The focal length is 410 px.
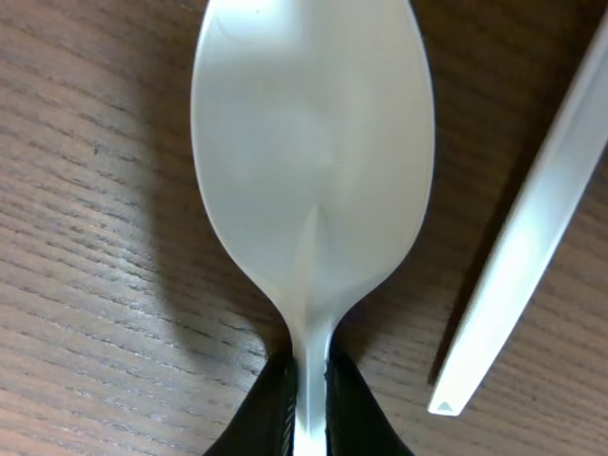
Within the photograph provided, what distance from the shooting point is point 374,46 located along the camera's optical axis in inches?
2.67

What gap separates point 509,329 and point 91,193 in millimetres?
94

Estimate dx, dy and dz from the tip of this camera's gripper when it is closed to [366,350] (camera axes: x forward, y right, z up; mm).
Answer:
(1, 15, 5)

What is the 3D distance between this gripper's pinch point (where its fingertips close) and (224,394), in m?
0.02

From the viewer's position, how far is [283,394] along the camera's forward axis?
77 mm

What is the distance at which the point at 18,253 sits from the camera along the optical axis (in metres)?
0.08

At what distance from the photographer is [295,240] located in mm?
81

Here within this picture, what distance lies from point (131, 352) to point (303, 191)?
0.185ft

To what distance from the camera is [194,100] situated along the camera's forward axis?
7.1 cm

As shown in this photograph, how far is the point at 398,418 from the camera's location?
0.11 m

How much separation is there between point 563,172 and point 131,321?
0.308ft

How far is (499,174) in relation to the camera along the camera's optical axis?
3.08 inches

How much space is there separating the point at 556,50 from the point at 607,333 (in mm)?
67

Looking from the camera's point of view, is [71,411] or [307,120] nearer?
[307,120]

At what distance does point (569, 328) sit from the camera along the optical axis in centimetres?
9.4

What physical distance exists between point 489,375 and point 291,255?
0.06m

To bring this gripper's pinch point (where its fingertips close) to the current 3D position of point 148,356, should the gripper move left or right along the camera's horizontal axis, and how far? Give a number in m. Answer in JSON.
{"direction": "left", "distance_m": 0.036}

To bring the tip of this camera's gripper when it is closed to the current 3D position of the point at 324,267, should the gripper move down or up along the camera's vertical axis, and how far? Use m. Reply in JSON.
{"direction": "up", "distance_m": 0.026}

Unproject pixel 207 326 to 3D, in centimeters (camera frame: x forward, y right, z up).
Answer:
(9.2, -2.2, -2.2)

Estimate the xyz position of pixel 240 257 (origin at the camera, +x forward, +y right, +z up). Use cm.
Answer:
(8.3, -1.3, -0.6)

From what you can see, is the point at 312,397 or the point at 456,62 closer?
the point at 456,62

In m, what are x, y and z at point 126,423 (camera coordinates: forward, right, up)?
(0.105, -0.046, -0.050)

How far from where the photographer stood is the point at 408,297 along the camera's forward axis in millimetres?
90

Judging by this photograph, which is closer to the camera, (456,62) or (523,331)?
(456,62)

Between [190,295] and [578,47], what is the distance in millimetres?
87
